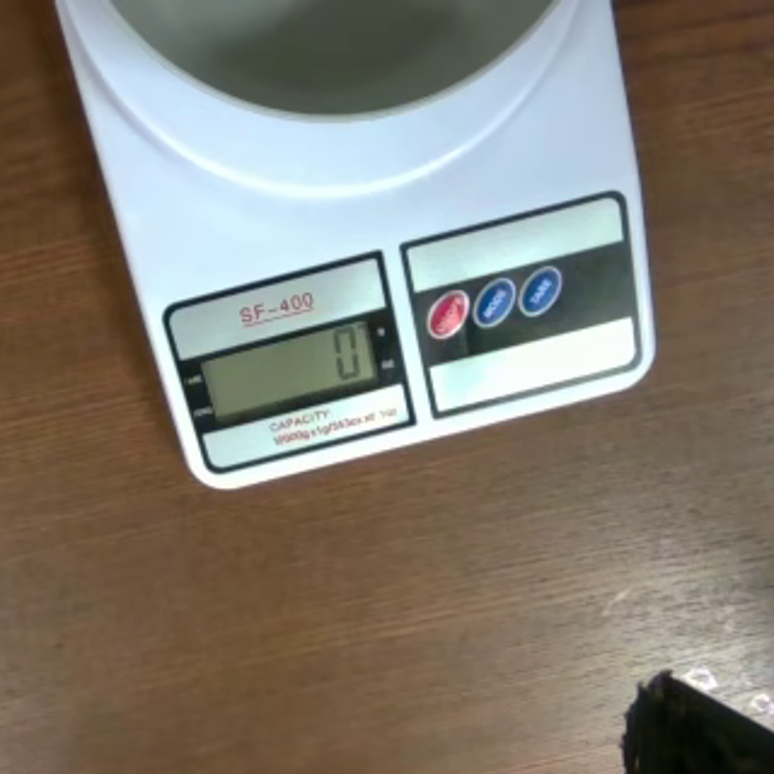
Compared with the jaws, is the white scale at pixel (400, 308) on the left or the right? right
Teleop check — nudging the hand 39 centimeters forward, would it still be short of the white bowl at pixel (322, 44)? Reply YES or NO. NO
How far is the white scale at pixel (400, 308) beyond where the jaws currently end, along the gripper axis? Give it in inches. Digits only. 6.4
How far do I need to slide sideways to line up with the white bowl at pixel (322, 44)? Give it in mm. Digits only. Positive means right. 13
